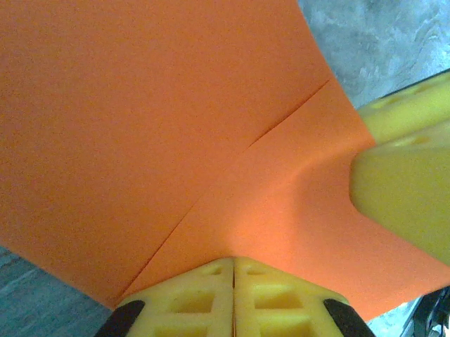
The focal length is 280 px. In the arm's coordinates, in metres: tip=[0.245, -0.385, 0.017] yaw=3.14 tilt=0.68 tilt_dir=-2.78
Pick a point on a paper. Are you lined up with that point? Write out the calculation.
Paper: pixel (176, 126)
Spot straight below the gripper: (230, 271)
Gap right in the image ≈ -0.017 m
Gap up in the image ≈ 0.050 m
Image right, in the arm's axes = (cos(yaw), sin(yaw)) = (cos(3.14), sin(3.14)) = (-1.000, 0.002)
Image up, in the arm's axes = (-sin(yaw), cos(yaw)) = (-0.002, -1.000)
Move = gap right * image right + gap up * image up = -0.017 * (-1.000, 0.002) + 0.050 * (-0.002, -1.000) = (0.017, -0.050) m
Goal = tip + move = (0.245, -0.385) + (0.017, -0.050) = (0.262, -0.435) m
Length of the move = sqrt(0.017^2 + (-0.050)^2) = 0.053 m
Lined up (within 0.02 m)? 0.053 >= 0.02, so no
